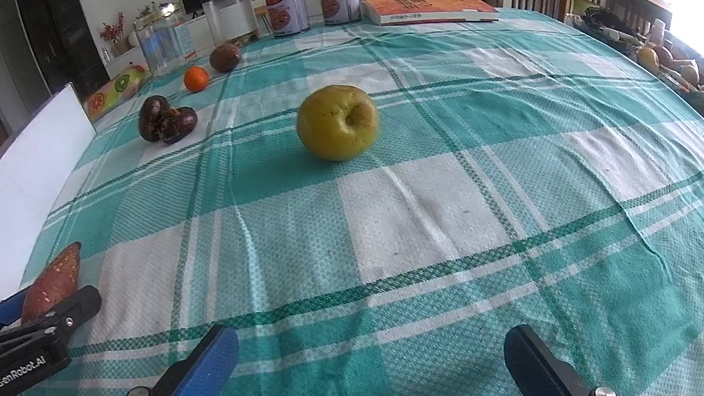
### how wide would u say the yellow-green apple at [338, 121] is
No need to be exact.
2 inches

